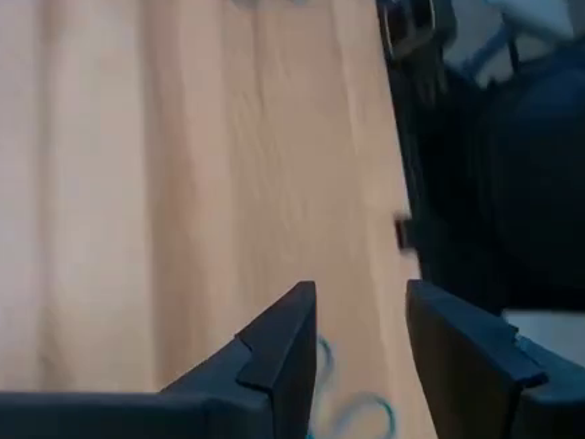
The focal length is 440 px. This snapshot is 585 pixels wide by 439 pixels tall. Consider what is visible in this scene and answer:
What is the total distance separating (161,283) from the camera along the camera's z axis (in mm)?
220

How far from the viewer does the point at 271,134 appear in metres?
0.272

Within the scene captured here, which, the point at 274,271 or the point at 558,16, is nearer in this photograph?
the point at 274,271

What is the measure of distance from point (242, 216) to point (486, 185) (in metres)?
0.590

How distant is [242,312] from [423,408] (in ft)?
0.476

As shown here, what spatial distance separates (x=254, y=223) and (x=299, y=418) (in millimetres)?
177

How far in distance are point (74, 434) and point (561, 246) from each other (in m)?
0.755

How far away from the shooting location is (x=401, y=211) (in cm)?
31.4

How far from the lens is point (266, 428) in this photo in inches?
2.22

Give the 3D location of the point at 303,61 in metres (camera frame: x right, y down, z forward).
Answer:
(0.008, -0.108, 0.300)

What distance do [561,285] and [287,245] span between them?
0.616 meters

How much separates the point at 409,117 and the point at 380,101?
3.0cm

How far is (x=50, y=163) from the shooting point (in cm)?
20.8

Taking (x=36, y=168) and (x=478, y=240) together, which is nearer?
(x=36, y=168)

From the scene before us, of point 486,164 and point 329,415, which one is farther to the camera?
point 486,164

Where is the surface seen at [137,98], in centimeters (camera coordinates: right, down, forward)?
(-8.2, -6.4, 23.6)

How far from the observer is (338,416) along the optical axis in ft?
0.820

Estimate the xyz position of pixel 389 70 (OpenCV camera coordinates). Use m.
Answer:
(0.077, -0.117, 0.339)

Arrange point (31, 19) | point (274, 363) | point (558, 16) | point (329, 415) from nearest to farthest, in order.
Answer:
1. point (274, 363)
2. point (31, 19)
3. point (329, 415)
4. point (558, 16)

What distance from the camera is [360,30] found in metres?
0.335

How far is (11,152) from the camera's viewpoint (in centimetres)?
20.1

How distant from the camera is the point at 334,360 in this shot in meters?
0.258

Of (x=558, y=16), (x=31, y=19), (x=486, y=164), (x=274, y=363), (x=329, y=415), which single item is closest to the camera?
(x=274, y=363)
